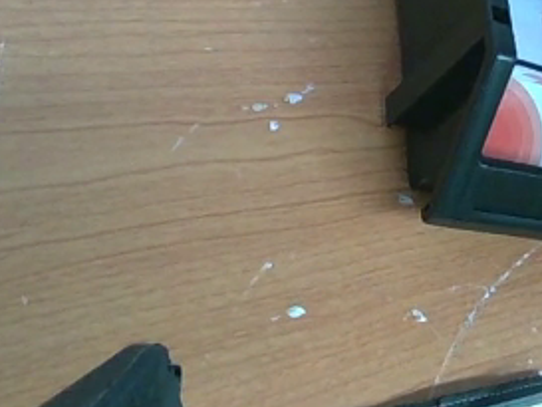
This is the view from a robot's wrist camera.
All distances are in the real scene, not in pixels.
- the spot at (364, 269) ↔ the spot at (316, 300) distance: 0.9 inches.
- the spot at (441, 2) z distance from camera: 11.9 inches.
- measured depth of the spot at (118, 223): 10.3 inches.
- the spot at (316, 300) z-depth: 10.9 inches.
